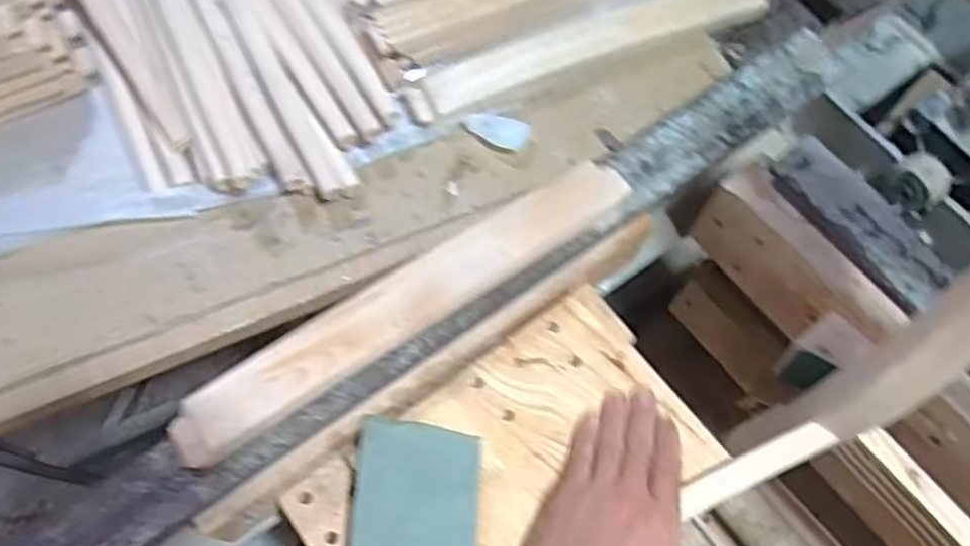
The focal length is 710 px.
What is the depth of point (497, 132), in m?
0.676
